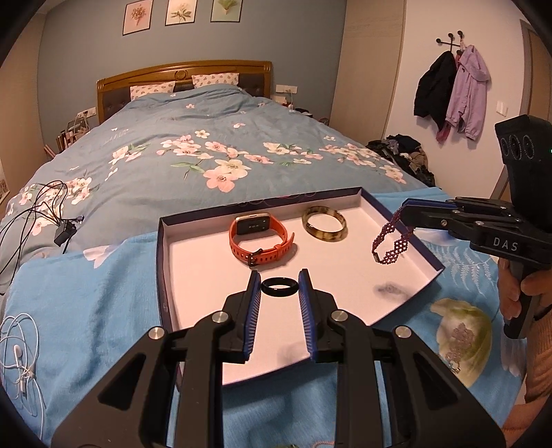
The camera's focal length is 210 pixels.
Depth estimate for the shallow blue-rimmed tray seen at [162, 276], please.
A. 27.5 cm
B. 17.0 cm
B. 17.0 cm
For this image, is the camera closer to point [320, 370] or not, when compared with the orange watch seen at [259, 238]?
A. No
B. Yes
B. Yes
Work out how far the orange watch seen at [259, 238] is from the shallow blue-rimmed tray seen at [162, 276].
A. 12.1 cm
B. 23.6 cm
A. 12.1 cm
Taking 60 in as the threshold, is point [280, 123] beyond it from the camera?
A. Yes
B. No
B. No
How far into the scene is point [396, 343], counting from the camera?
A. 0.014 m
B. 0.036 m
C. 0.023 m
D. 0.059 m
D. 0.059 m
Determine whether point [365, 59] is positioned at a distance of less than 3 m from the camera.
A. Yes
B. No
A. Yes
